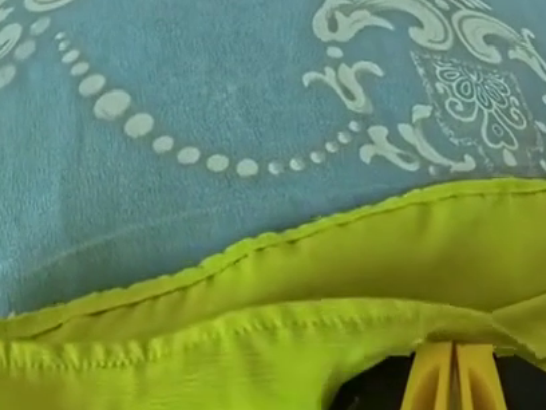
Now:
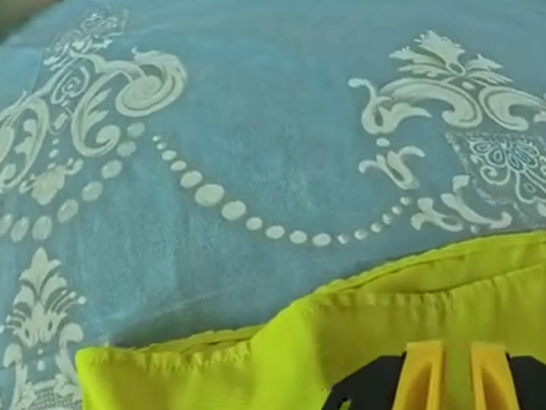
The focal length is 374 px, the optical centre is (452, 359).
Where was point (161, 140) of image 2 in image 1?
[64, 37]
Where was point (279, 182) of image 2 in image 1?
[200, 91]
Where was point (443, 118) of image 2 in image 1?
[409, 35]
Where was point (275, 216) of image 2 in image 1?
[190, 134]
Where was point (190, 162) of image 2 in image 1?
[94, 64]
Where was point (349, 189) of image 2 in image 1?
[287, 105]
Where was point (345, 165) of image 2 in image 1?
[285, 75]
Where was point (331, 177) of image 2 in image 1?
[266, 88]
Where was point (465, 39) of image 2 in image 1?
out of view
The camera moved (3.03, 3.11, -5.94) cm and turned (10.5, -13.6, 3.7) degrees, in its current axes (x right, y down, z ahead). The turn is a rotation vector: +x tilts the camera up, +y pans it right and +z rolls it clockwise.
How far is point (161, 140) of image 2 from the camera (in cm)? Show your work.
In image 1: (64, 37)
Lens distortion: too large to triangulate
Depth ~ 32.1 cm
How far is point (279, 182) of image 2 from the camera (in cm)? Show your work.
In image 1: (200, 91)
Lens distortion: too large to triangulate
Depth ~ 36.2 cm
